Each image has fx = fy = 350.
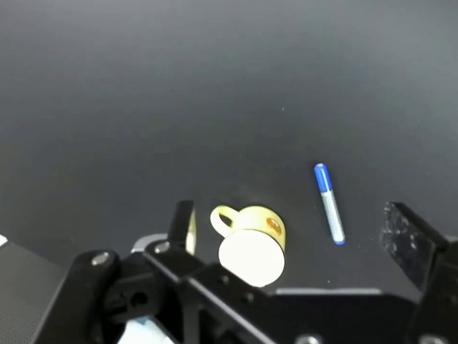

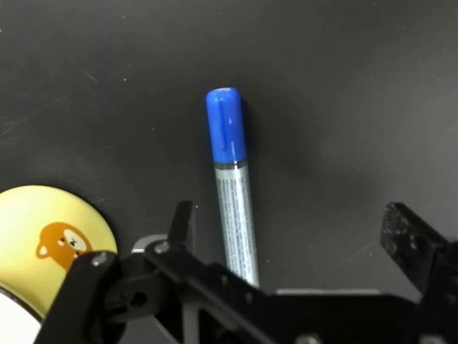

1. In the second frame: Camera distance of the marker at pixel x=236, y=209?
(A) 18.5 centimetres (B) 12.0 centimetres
(A)
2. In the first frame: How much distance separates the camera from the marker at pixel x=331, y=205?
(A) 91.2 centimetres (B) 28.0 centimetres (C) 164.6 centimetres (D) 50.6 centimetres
(D)
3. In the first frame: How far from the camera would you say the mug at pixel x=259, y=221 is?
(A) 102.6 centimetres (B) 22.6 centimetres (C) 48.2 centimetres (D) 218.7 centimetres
(C)
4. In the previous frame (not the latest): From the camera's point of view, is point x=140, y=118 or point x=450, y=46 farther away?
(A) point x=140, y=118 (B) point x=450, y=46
(A)
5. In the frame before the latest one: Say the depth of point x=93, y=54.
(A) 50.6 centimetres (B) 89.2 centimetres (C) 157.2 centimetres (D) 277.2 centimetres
(A)
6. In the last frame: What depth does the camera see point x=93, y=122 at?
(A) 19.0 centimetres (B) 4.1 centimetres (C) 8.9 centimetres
(A)
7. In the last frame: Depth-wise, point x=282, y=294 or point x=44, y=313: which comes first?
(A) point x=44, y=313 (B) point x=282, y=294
(B)
